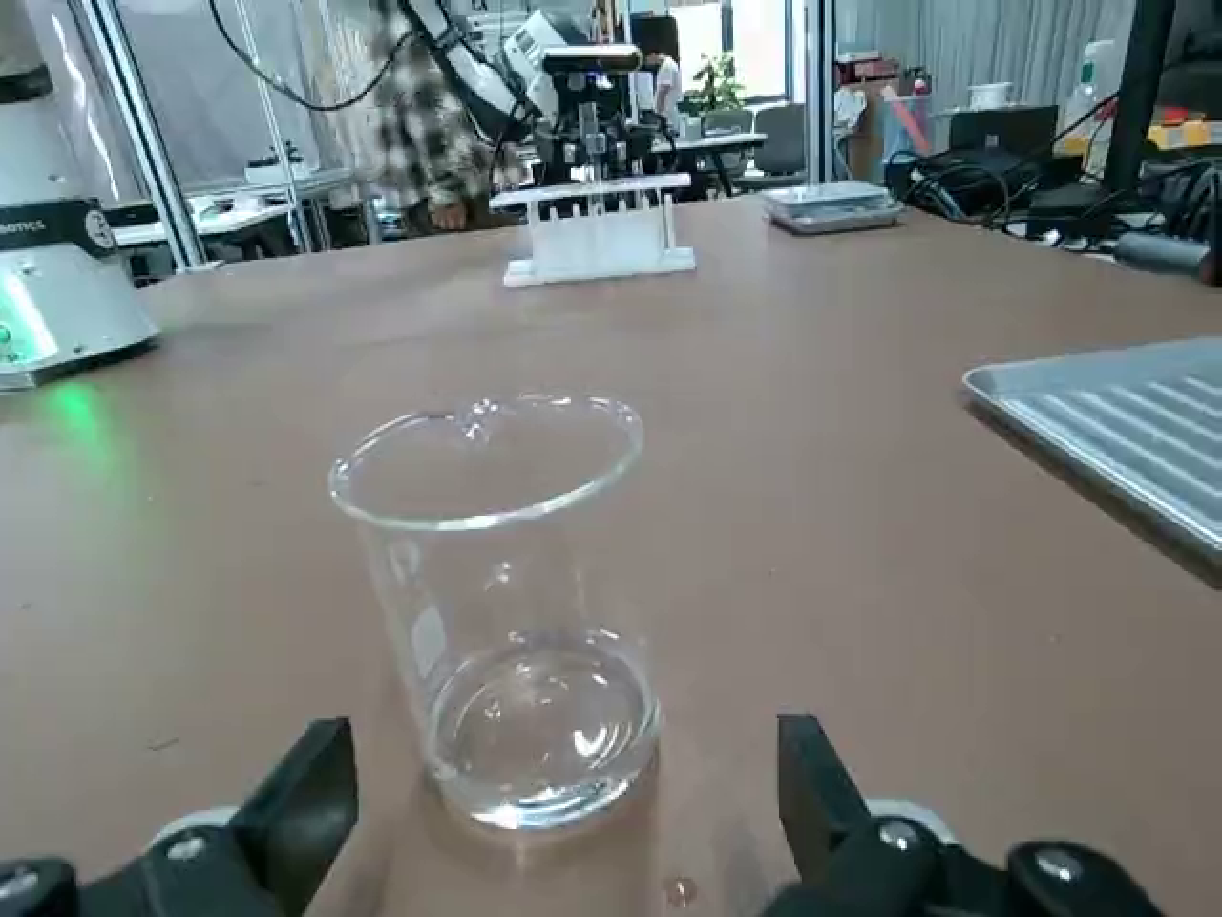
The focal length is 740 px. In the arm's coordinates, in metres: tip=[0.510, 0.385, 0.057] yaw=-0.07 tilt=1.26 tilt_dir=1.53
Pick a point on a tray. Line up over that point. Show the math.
Tray: pixel (1131, 415)
Where the gripper would land: (601, 892)
Offset right in the image: about 0.271 m
Offset up in the image: about 0.232 m
Image right, in the arm's axes = (cos(yaw), sin(yaw)) = (cos(-0.07), sin(-0.07)) = (0.998, -0.070)
Image up, in the arm's axes = (-sin(yaw), cos(yaw)) = (0.070, 0.998)
Move = offset right * image right + offset up * image up = 0.271 * (0.998, -0.070) + 0.232 * (0.070, 0.998) = (0.287, 0.213) m
Goal = tip + move = (0.510, 0.385) + (0.287, 0.213) = (0.797, 0.598) m
Length of the move = sqrt(0.287^2 + 0.213^2) = 0.357 m
Lined up to begin with (within 0.02 m)? 0.357 >= 0.02, so no
